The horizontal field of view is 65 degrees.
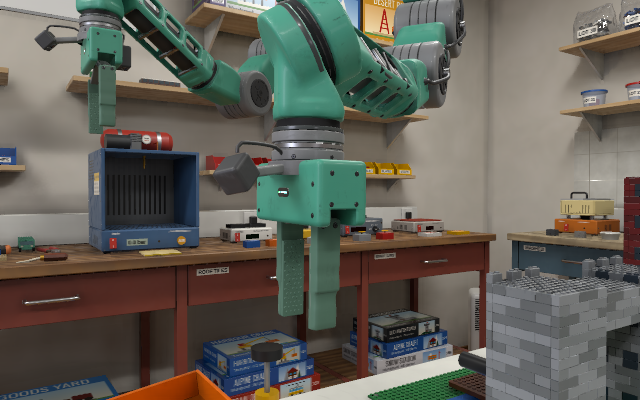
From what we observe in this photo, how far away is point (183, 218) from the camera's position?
1994mm

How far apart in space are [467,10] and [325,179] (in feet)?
10.902

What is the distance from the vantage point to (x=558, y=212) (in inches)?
118.26

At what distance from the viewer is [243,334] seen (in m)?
2.469

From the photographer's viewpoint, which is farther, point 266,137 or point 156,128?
point 266,137

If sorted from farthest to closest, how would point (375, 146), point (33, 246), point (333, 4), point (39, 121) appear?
point (375, 146) > point (39, 121) > point (33, 246) > point (333, 4)

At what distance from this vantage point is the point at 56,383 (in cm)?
202.7

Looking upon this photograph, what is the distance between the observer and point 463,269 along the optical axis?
2.475 meters

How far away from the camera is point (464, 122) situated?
3.307m

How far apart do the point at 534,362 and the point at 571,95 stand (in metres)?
2.877

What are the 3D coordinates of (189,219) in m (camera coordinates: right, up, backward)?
(-0.505, -0.075, -1.930)

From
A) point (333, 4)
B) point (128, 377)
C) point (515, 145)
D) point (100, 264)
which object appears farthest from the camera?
point (515, 145)

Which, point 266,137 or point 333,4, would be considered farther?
point 266,137

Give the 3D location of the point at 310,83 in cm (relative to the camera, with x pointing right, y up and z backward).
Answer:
(-0.8, 9.5, -40.9)

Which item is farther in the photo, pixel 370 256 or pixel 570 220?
pixel 570 220

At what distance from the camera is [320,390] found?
678 mm

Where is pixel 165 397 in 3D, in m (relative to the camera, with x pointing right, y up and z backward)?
(-0.137, -0.175, -0.442)

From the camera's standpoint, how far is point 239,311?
2456 millimetres

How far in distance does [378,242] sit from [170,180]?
91.5cm

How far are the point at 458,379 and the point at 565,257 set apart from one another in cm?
195.2

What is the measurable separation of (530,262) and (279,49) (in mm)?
2418

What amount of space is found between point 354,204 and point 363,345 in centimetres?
185.5

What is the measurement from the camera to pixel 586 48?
105.04 inches
